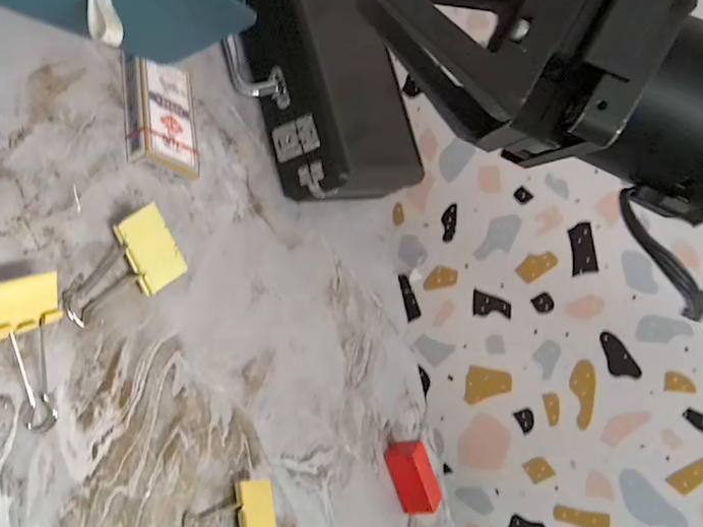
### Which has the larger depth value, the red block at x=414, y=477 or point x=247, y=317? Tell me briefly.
The red block at x=414, y=477, by depth.

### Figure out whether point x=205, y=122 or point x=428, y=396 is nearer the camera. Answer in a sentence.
Point x=205, y=122 is nearer.

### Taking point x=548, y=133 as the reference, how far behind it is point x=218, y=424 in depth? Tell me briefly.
by 20 centimetres

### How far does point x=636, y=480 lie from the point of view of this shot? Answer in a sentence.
I'd estimate 82 centimetres.

